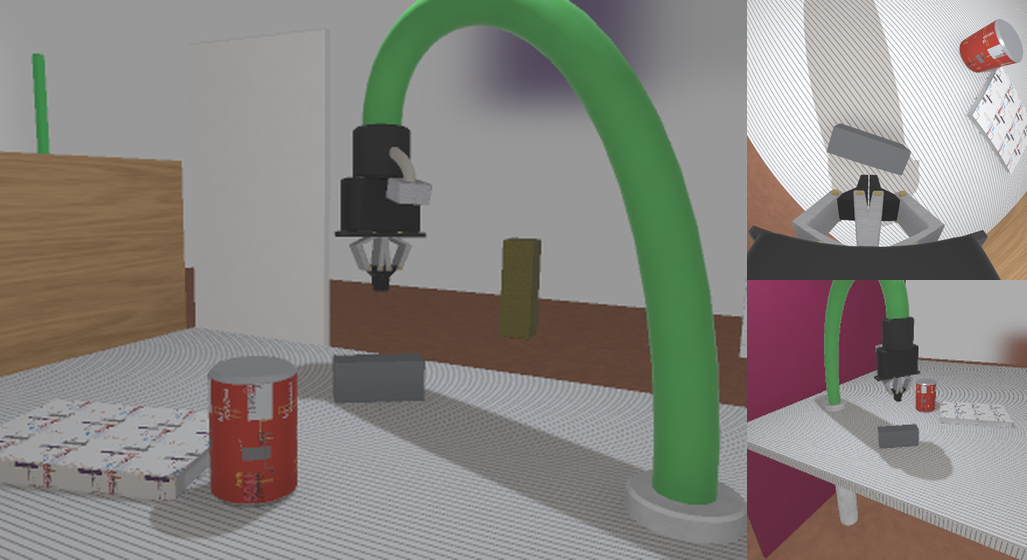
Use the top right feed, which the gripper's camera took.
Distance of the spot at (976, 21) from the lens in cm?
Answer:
23.0 cm
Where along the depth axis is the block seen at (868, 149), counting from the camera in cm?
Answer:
19.6 cm
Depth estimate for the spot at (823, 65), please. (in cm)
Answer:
20.9 cm
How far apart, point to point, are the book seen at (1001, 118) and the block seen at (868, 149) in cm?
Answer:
28.3 cm
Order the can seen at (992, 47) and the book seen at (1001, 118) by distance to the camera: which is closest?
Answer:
the can
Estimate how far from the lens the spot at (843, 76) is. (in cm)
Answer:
21.9 cm
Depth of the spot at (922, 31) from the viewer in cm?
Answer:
22.1 cm
